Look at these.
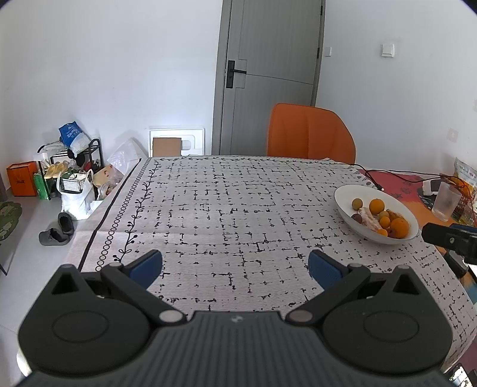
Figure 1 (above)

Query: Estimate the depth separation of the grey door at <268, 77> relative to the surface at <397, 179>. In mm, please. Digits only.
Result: 936
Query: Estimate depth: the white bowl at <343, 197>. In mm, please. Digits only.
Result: 444
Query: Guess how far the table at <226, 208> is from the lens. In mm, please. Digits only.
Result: 406
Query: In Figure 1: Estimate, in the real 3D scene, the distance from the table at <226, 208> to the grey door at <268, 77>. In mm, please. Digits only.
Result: 1605
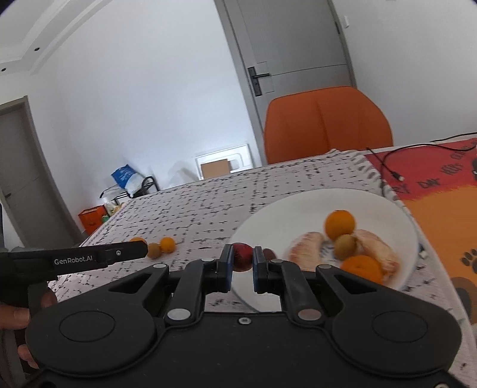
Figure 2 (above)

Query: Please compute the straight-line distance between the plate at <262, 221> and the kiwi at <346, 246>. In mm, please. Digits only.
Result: 115
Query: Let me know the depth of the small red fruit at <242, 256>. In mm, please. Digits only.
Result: 123
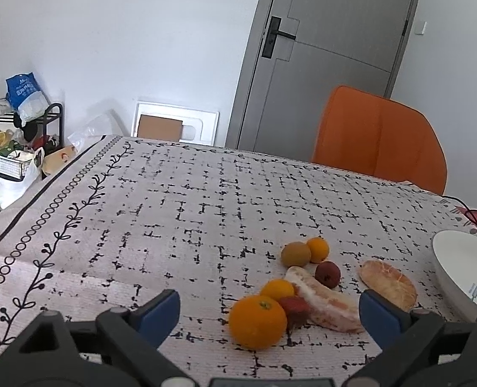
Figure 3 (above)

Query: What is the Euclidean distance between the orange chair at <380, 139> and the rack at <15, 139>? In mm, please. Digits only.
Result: 1819
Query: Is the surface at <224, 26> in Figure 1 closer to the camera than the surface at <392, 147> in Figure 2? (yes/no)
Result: no
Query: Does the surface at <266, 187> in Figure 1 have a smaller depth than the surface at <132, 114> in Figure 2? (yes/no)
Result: yes
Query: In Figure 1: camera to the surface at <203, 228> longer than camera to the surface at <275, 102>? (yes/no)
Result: no
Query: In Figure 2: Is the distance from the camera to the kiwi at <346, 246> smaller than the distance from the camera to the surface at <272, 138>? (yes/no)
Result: yes
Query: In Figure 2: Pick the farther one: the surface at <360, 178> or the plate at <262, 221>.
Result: surface at <360, 178>
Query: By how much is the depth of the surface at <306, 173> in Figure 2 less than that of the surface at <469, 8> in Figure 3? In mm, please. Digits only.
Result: 547
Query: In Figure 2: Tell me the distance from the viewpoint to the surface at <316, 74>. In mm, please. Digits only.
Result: 1431
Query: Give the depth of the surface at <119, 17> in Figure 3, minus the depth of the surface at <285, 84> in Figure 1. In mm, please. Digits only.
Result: -230
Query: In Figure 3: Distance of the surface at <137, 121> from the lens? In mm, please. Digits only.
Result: 1662
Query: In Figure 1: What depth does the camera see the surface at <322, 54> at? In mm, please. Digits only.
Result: 1517
